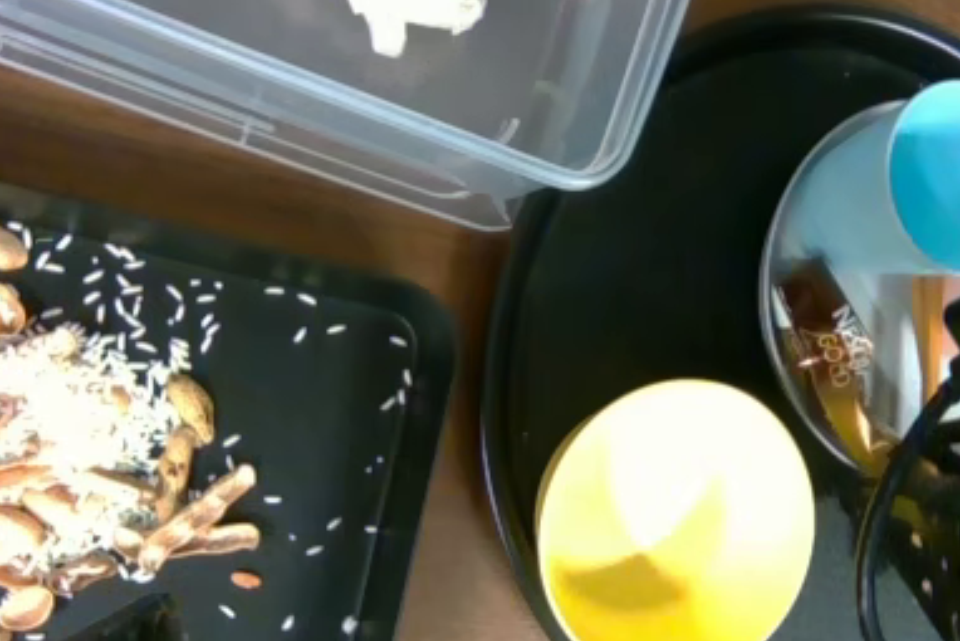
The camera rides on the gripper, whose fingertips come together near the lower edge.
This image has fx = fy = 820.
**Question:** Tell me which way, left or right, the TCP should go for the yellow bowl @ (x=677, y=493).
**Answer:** right

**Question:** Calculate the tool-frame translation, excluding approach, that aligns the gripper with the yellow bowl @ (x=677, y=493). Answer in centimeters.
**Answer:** 3.8 centimeters to the right, 15.0 centimeters down

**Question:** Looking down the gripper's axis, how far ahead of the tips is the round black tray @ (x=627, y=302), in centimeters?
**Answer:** 26.5 centimeters

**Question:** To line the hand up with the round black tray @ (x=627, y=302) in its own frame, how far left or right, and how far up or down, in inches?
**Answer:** 0.6 inches to the right, 2.8 inches down

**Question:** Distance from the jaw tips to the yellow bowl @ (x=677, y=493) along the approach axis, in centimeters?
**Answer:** 23.1 centimeters

